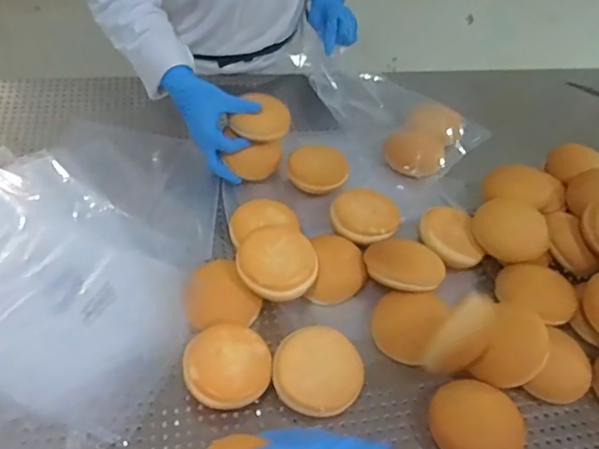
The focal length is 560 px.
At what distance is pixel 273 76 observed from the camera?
113.4 centimetres

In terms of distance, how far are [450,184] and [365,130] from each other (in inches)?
7.69

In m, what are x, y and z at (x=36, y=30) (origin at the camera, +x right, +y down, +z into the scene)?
(-0.790, -0.583, 1.639)

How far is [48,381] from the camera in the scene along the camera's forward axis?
631 mm

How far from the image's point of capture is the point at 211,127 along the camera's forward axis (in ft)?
2.769

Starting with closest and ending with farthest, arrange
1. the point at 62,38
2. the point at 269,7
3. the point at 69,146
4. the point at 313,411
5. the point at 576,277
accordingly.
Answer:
the point at 313,411, the point at 576,277, the point at 69,146, the point at 269,7, the point at 62,38

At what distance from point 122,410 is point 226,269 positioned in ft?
0.662

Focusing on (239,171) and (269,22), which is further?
(269,22)

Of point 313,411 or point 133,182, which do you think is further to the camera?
point 133,182

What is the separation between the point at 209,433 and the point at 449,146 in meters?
0.624

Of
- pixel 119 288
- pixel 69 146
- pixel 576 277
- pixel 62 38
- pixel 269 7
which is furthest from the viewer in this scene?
pixel 62 38

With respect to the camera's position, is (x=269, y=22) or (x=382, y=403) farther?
(x=269, y=22)

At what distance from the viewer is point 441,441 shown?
2.070 feet

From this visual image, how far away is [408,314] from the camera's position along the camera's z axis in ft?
2.663

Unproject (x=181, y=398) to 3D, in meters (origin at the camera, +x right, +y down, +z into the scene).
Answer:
(-0.135, 0.198, 0.641)

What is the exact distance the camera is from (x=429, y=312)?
31.21 inches

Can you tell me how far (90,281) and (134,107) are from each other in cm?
42.3

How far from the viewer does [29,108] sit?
0.997 meters

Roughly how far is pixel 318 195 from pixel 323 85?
9.52 inches

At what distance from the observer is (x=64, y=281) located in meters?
0.724

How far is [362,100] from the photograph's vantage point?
41.01 inches

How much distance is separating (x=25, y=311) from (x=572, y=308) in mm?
699

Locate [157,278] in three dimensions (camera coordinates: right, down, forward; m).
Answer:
(-0.192, 0.072, 0.751)
